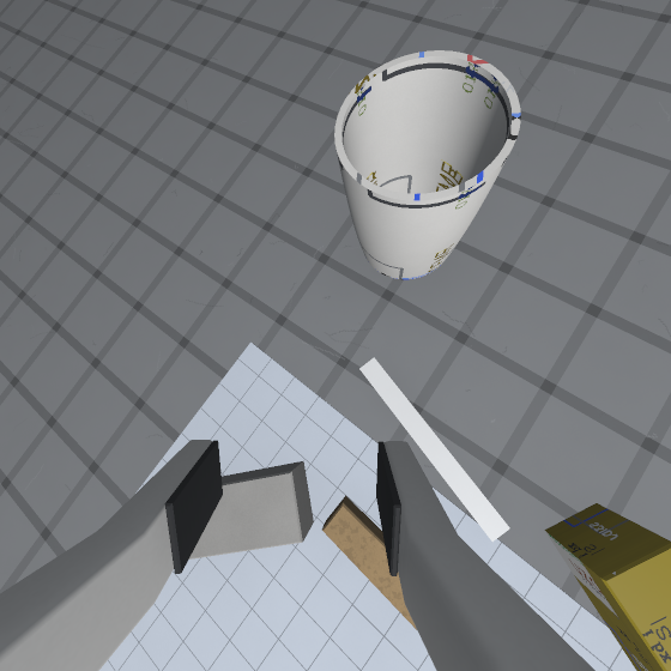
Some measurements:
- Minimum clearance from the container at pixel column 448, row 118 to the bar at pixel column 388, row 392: 5 centimeters
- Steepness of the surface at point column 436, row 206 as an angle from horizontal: 90 deg
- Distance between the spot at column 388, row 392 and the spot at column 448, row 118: 14 centimeters
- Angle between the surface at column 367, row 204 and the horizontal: 89 deg
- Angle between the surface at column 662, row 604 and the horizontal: 0 deg
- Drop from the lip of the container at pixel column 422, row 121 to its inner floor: 7 centimeters
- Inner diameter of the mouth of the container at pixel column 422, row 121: 6 centimeters
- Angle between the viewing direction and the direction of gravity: 15 deg
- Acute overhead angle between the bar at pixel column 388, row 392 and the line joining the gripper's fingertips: 53 deg
